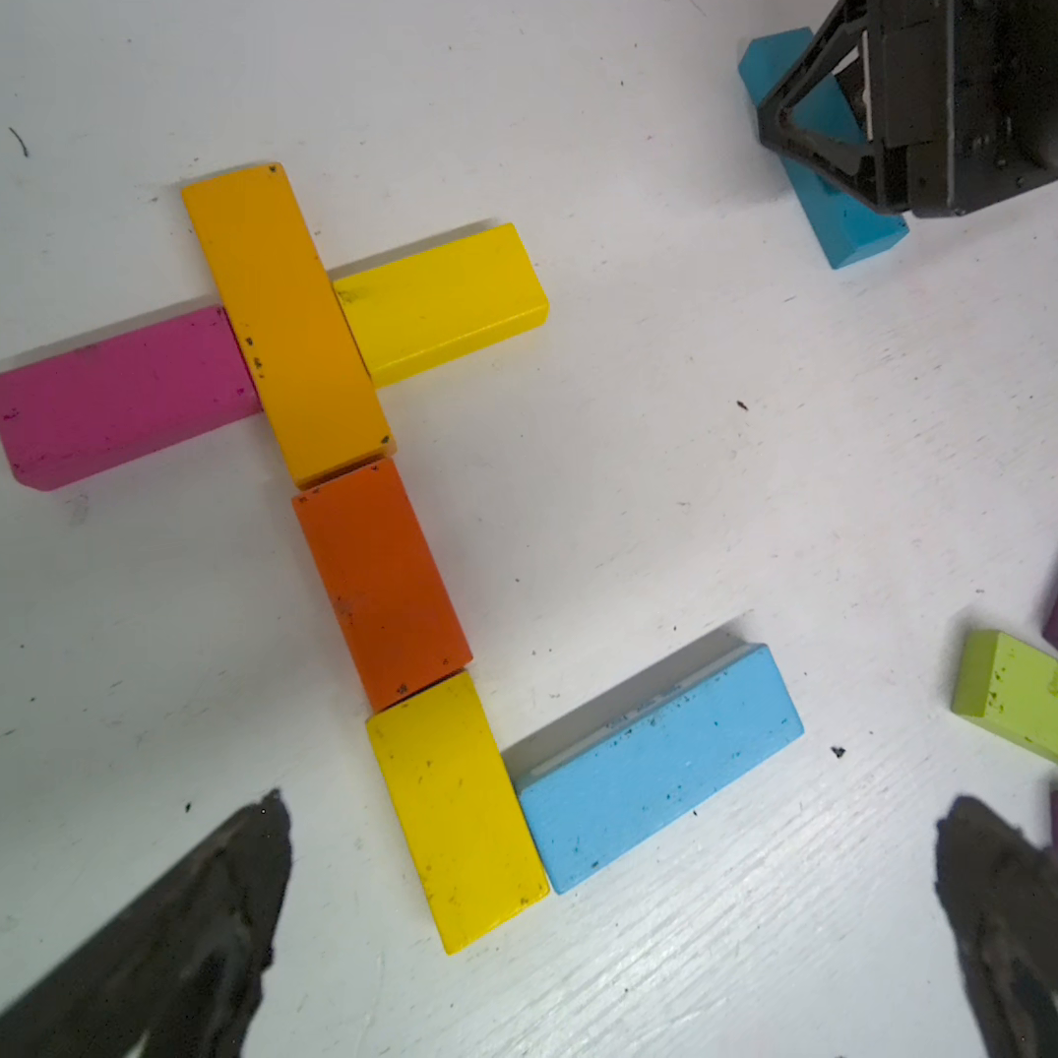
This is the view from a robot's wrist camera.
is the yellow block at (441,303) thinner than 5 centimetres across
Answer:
Yep
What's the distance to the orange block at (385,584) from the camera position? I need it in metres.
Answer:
0.185 metres
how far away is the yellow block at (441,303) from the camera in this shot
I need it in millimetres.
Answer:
206 millimetres
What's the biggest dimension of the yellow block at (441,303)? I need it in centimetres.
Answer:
5.9 centimetres
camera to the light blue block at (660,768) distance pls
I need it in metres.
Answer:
0.193 metres
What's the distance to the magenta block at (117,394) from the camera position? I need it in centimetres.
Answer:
17.9 centimetres
